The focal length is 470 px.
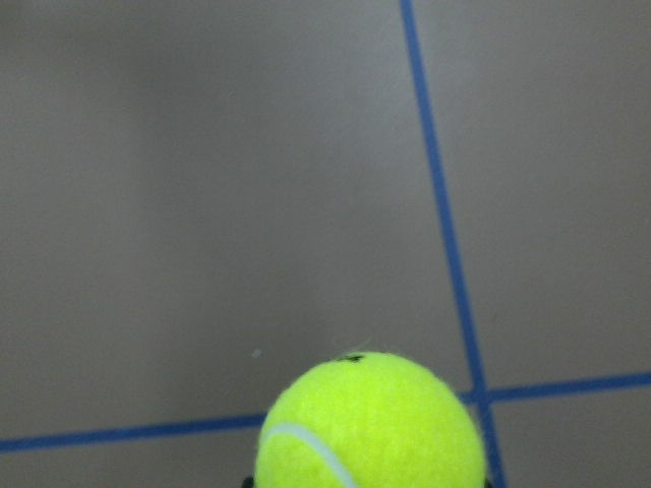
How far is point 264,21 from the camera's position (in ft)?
1.330

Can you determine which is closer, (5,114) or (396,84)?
(396,84)

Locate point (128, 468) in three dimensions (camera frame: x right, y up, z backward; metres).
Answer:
(-0.162, -0.186, -0.385)

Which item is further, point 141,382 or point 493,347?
point 141,382

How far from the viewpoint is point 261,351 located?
0.383 metres

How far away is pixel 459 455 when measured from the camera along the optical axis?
0.377 feet

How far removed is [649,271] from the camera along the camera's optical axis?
345 mm

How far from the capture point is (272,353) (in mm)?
381

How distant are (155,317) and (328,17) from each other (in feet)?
0.964

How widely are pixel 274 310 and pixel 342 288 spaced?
5.9 cm

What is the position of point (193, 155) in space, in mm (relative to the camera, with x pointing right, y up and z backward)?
(-114, 75, -405)

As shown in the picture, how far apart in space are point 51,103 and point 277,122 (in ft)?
0.700

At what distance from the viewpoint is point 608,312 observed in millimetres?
347

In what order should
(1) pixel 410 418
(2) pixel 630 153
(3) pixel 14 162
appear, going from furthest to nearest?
(3) pixel 14 162 > (2) pixel 630 153 > (1) pixel 410 418

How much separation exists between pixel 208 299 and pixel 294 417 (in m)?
0.287

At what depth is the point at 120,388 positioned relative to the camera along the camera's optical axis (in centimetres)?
39.9

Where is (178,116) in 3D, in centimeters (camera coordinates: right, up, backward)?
(-12.8, 11.0, -41.0)

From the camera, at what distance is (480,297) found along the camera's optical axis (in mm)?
361

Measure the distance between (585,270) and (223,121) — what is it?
31.4 cm

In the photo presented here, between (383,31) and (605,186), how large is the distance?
8.41 inches

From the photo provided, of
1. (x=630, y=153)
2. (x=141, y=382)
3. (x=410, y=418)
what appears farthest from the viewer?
(x=141, y=382)

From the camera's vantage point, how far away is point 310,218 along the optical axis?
38.5 centimetres
